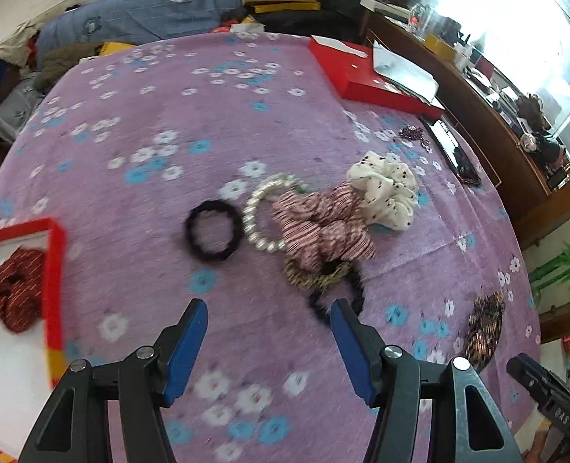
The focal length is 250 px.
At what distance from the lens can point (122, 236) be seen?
0.193 meters

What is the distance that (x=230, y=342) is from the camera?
0.568 ft

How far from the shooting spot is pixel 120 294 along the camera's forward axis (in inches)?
6.68

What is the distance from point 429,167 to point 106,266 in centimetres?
42.8

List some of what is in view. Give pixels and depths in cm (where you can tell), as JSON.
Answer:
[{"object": "white dotted scrunchie", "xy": [386, 190], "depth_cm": 21.6}, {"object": "black scrunchie", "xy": [356, 292], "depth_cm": 21.0}, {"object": "black hair tie", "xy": [214, 230]}, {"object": "red-rimmed tray", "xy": [54, 276]}, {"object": "sequined clip", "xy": [483, 332]}, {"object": "purple flowered cloth", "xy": [200, 104], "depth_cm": 29.2}]

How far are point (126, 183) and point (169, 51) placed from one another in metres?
0.366

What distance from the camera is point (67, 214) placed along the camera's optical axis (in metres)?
0.188

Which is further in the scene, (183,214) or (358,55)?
(358,55)

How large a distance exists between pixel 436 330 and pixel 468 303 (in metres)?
0.071

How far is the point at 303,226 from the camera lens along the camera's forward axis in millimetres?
192

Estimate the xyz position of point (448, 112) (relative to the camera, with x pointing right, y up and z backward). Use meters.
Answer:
(0.481, 0.350, -0.539)

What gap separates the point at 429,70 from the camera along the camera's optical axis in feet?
1.795

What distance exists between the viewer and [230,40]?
405mm

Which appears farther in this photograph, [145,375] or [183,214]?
[183,214]

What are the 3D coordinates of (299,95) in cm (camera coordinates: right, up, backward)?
(2.5, 20.8, -33.6)

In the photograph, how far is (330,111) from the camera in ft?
1.079

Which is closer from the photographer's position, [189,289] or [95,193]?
[189,289]

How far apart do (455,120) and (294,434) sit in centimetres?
77.4
